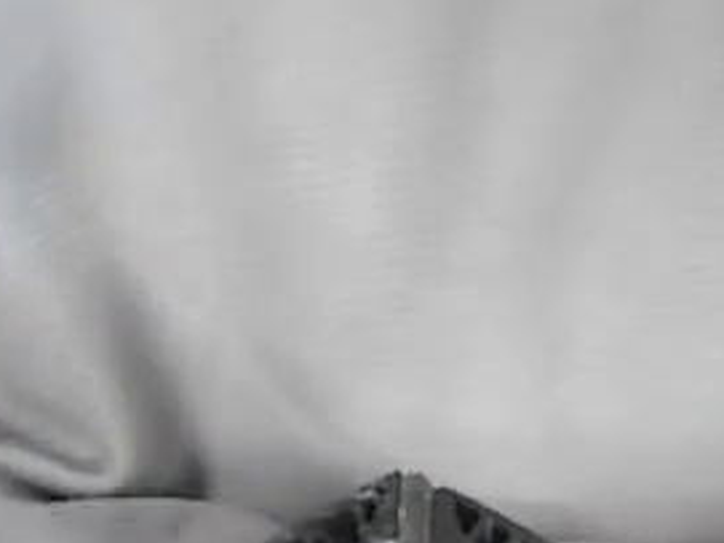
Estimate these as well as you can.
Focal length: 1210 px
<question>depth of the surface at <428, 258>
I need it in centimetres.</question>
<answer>~13 centimetres.</answer>
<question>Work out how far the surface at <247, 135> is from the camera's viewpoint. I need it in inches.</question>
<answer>~5 inches.</answer>
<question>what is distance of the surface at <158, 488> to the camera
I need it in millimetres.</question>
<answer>~144 millimetres.</answer>
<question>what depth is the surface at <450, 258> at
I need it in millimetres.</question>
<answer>~133 millimetres.</answer>
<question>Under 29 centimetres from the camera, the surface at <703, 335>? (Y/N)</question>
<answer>Y.</answer>
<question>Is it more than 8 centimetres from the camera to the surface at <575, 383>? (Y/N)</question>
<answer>Y.</answer>
